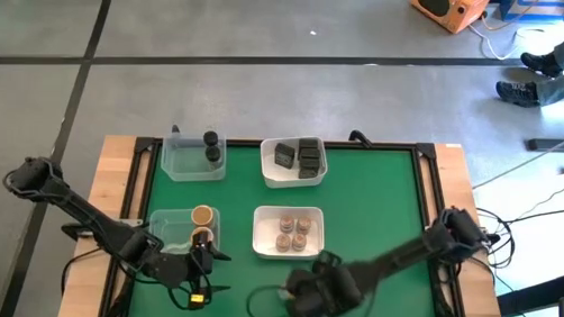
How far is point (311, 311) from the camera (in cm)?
67.8
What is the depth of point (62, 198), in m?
0.700
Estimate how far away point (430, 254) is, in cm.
63.2
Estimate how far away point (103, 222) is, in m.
0.728
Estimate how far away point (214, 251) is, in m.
0.859
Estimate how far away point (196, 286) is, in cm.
82.1
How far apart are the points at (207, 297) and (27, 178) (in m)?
0.442
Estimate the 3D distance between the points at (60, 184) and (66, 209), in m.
0.050
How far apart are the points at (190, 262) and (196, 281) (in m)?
0.062
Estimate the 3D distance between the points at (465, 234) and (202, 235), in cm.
55.9
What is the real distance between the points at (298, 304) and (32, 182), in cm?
58.7
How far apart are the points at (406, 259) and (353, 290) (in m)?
0.110
